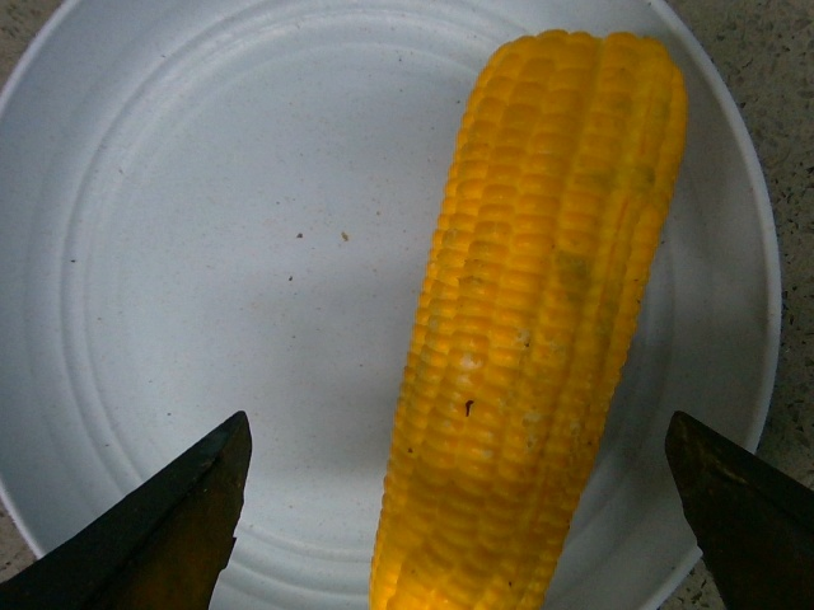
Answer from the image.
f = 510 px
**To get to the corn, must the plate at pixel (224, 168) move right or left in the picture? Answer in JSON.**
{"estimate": "right"}

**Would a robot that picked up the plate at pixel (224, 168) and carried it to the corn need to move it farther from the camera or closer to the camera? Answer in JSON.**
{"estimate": "closer"}

